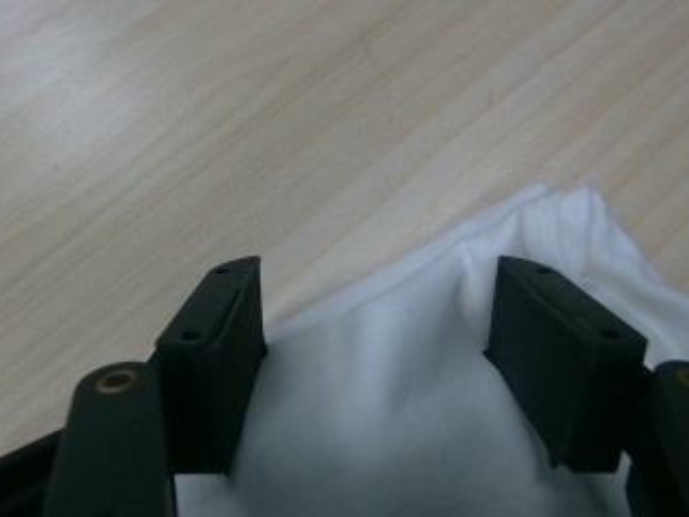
How much deeper does the point at 580,255 sit in the image than the point at 209,378? Roughly is fine. Don't use digits.

three centimetres

which one is more distant the point at 623,412 or the point at 186,207

the point at 186,207

dist the point at 580,255 to the point at 87,85? Roughly is fine. Don't use digits.

sixteen centimetres

